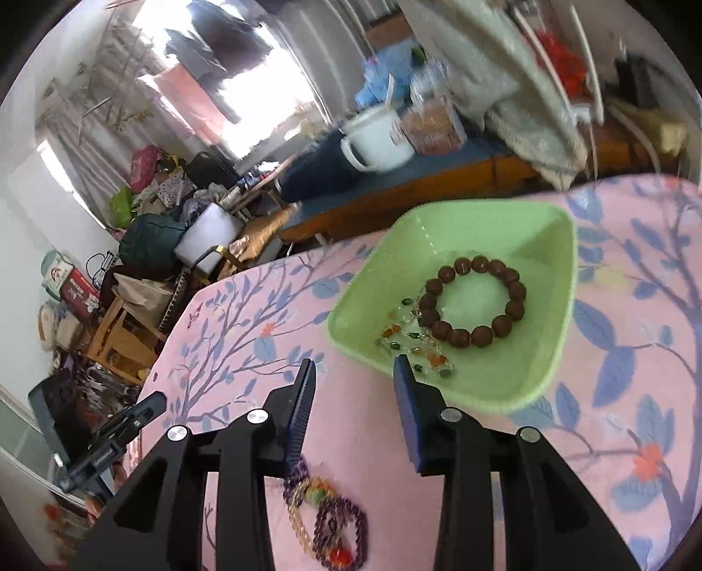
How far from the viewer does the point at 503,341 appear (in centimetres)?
17.4

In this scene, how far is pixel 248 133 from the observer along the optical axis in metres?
1.629

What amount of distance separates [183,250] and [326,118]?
1.191 m

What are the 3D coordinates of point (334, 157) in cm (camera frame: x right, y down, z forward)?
(-2.9, -21.4, 36.5)

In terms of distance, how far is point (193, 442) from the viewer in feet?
0.203

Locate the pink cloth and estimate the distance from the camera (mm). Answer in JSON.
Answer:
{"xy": [245, 316], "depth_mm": 426}

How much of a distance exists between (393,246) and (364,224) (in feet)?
0.498

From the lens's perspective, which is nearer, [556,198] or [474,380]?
[474,380]

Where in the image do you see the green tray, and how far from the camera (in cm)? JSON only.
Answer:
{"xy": [544, 228], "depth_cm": 17.6}

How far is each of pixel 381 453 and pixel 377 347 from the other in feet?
0.302

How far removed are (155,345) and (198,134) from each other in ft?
4.464

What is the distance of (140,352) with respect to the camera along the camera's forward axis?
1204mm

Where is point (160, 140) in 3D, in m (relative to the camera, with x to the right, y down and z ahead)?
(-1.779, -1.465, 1.678)

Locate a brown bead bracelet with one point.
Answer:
(476, 302)

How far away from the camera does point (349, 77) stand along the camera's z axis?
1064 millimetres

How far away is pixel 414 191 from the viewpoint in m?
0.326

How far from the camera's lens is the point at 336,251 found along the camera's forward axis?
0.385 meters

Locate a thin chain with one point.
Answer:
(412, 340)

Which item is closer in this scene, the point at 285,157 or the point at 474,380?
the point at 474,380

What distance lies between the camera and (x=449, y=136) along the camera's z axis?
0.294m

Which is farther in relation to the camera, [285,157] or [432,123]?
[285,157]
